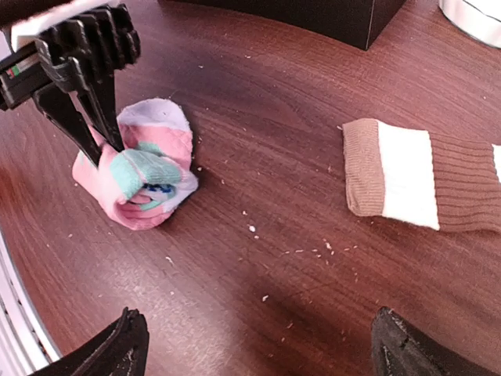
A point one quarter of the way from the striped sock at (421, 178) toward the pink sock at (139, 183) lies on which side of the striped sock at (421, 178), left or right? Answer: left
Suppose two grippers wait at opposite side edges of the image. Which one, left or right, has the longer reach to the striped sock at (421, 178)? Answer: left
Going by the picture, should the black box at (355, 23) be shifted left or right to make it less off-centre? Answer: left
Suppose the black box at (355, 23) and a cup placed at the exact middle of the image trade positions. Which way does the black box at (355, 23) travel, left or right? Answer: left
